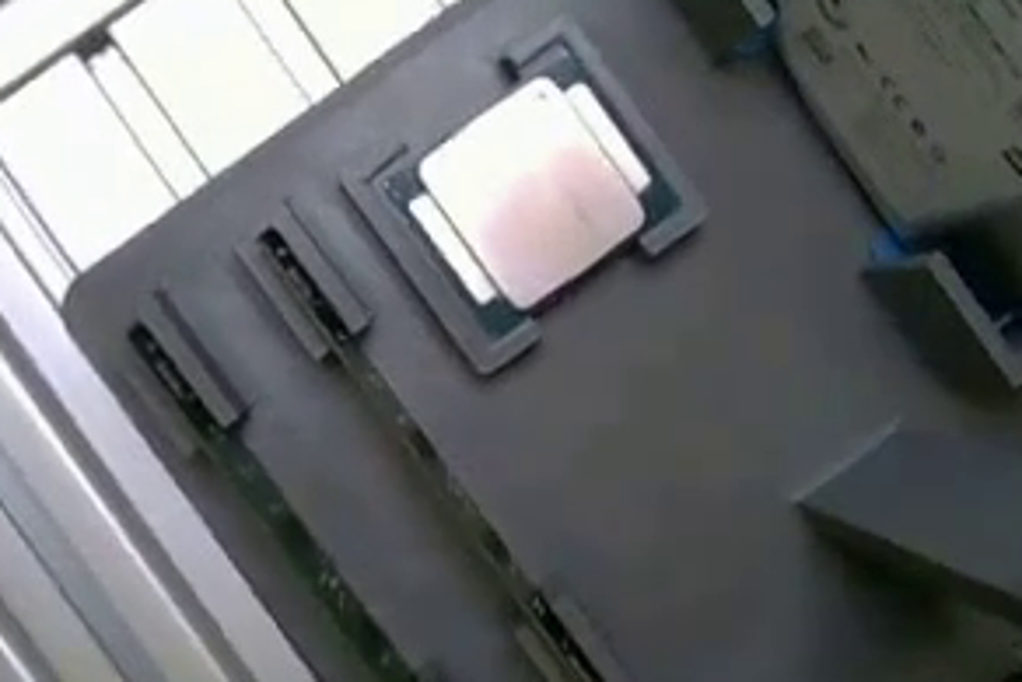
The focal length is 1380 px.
sensor-to-processor chip at 537,190 distance: 31.2 centimetres.
width of the processor chip at 537,190 in scene: 4.9 centimetres.
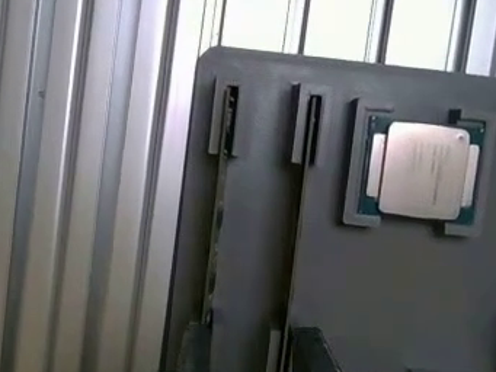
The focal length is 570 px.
sensor-to-square silver processor chip at 425,176 distance: 25.7 centimetres.
width of the square silver processor chip at 425,176 in scene: 4.7 centimetres.
